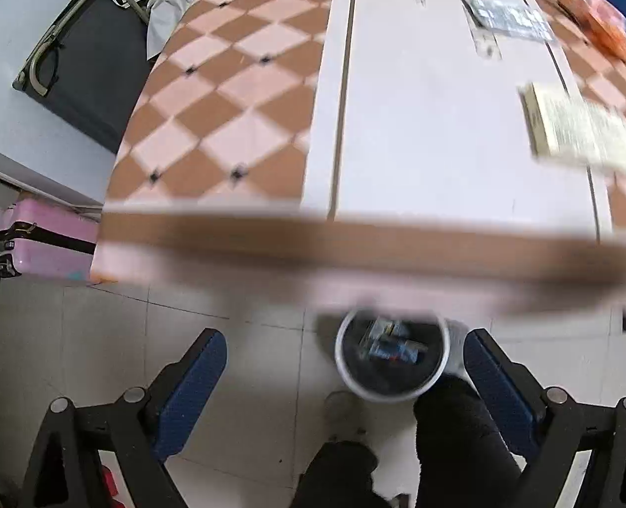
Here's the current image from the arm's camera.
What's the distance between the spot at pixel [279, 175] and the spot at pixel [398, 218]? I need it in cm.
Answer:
Estimated: 8.4 cm.
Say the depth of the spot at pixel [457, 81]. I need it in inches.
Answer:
Approximately 7.4 in.
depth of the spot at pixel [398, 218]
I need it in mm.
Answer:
It's about 181 mm away.
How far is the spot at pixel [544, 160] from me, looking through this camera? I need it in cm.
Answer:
Its depth is about 16.8 cm.
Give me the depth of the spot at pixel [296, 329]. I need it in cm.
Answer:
The depth is 87.9 cm.
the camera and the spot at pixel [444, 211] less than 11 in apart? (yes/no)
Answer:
Yes.
